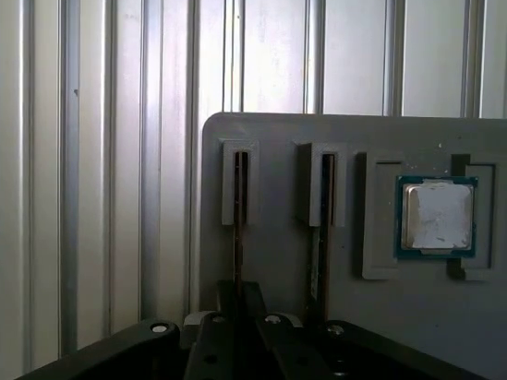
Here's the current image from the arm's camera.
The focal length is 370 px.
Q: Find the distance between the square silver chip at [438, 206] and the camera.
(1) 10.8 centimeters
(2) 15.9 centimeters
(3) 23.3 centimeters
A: (2) 15.9 centimeters
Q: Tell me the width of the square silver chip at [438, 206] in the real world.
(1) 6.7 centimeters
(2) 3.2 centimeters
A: (2) 3.2 centimeters
